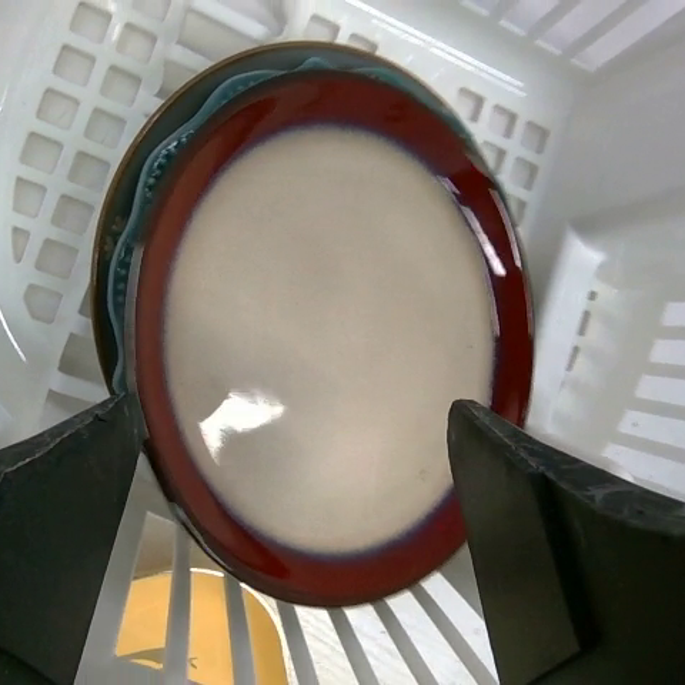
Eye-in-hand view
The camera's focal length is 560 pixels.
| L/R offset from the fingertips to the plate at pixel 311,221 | 0.2 inches to the right |
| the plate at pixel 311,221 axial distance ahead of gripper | 3.9 inches |
